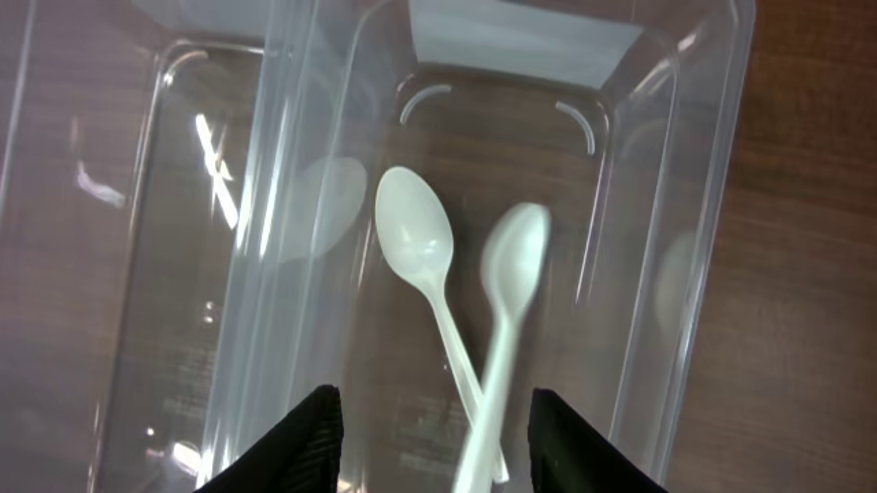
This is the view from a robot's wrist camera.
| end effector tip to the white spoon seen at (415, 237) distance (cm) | 13.9 |
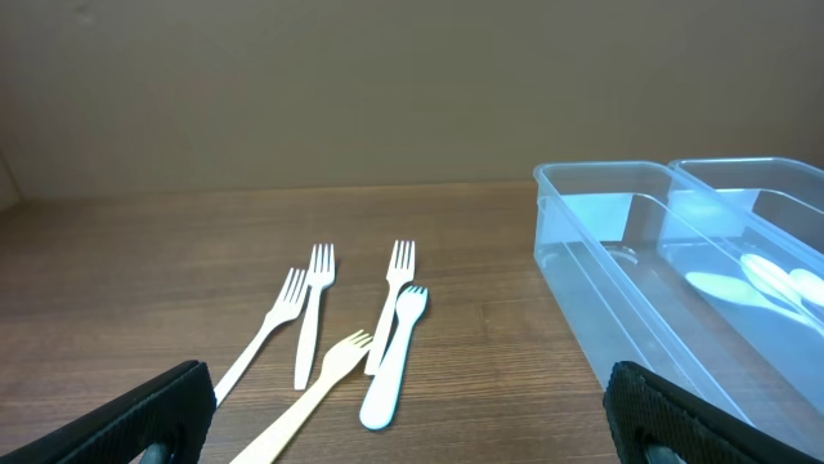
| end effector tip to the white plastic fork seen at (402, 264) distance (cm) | 34.5 |
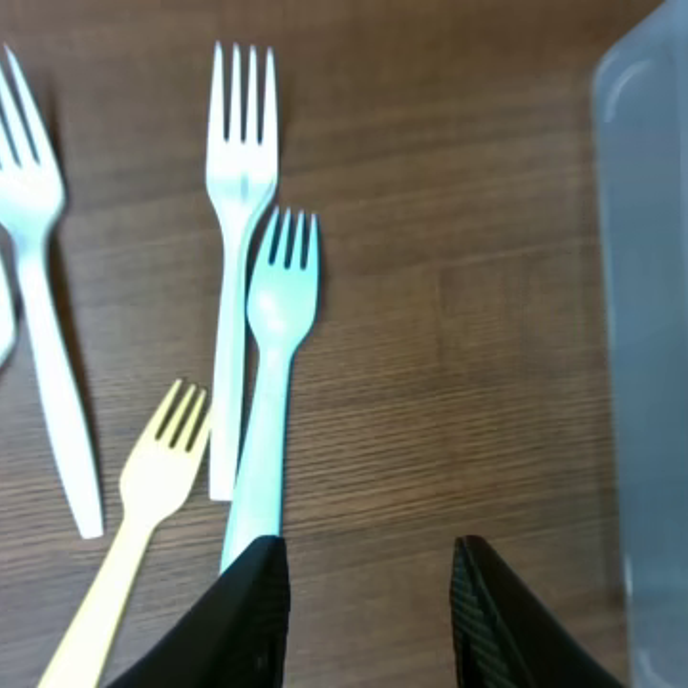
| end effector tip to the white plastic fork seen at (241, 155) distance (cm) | 18.8 |
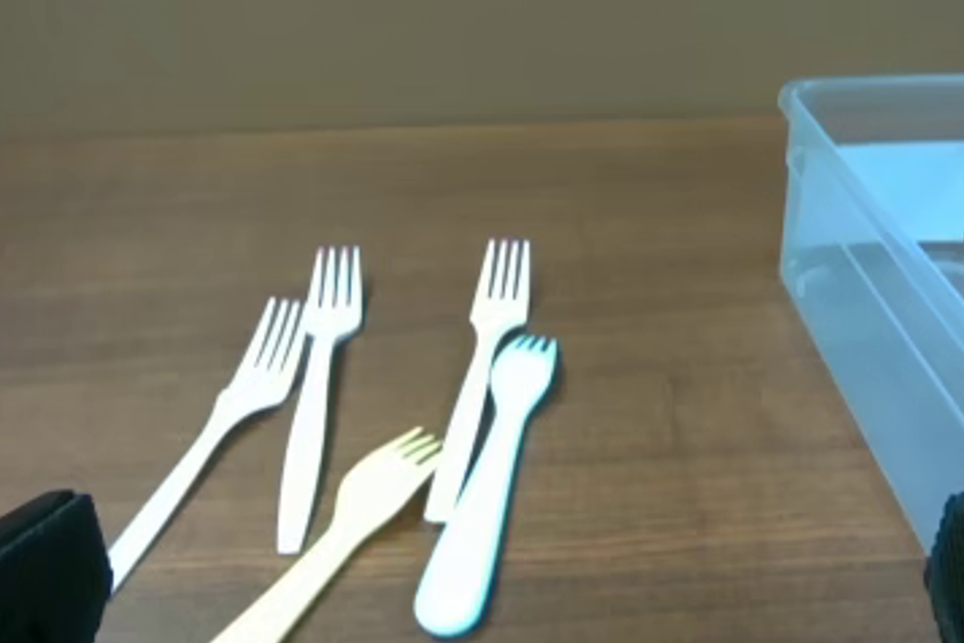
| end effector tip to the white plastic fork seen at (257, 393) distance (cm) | 30.6 |
